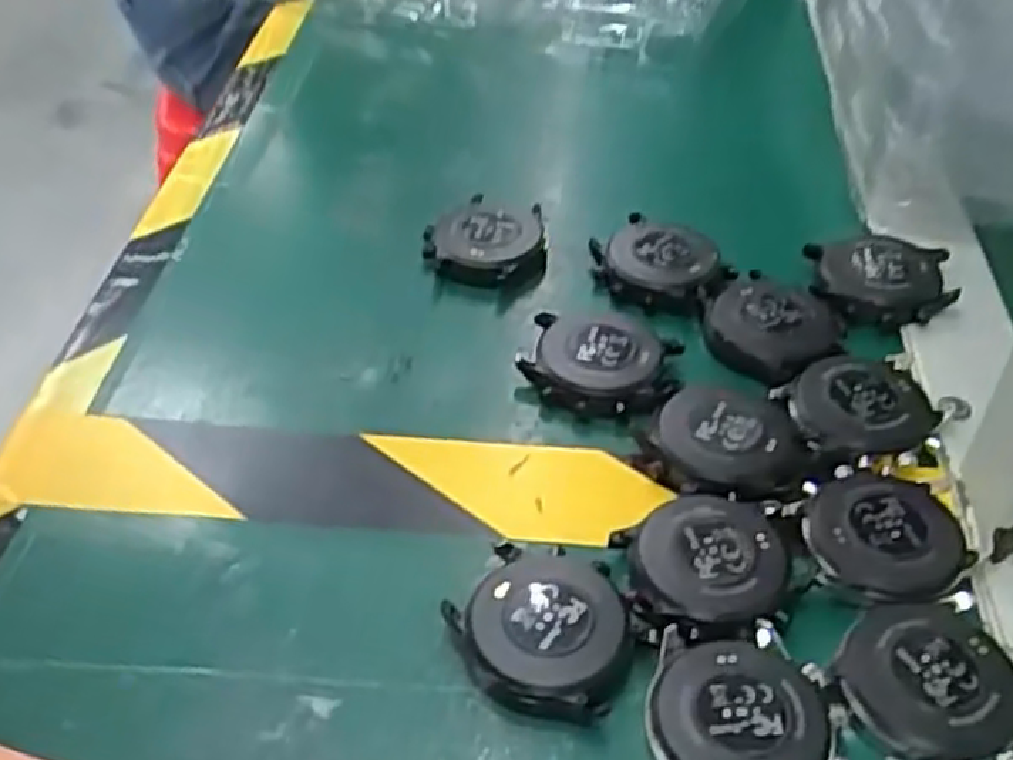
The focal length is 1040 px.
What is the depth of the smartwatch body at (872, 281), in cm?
38.6
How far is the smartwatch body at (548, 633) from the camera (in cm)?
28.0
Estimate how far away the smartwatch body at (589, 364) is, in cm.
35.5
